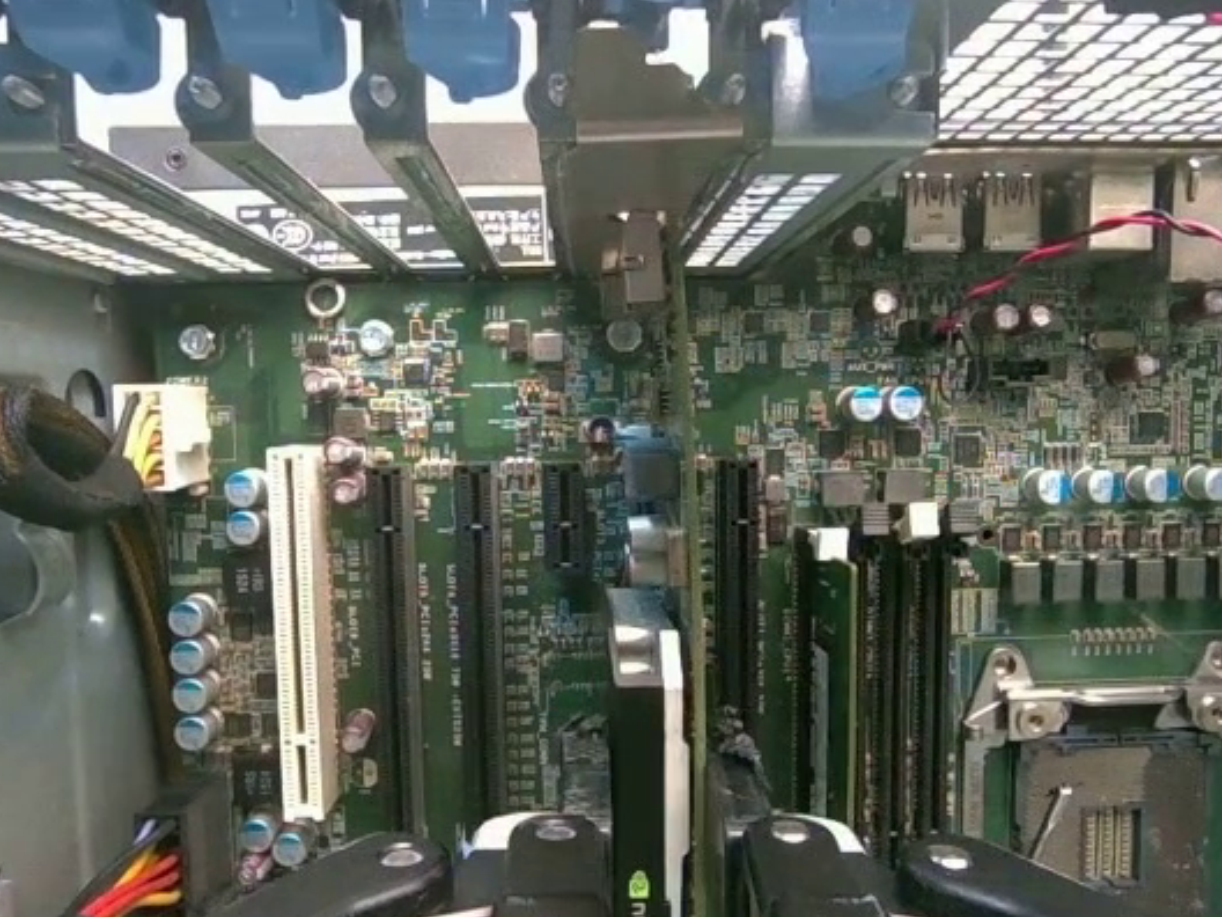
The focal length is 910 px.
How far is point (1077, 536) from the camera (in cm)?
22.3
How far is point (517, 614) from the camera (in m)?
0.220
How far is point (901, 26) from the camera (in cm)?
9.5
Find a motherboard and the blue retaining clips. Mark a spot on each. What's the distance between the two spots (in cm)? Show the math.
Motherboard: pixel (984, 376), depth ≈ 21.9 cm
Blue retaining clips: pixel (450, 10), depth ≈ 9.3 cm
Offset in the image plane ≈ 10.9 cm
Depth offset = 21.9 − 9.3 = 12.6 cm
Total distance = √(offset in the image plane² + depth offset²) = √(10.9² + 12.6²) = 16.7 cm
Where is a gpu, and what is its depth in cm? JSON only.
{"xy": [646, 772], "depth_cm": 12.9}
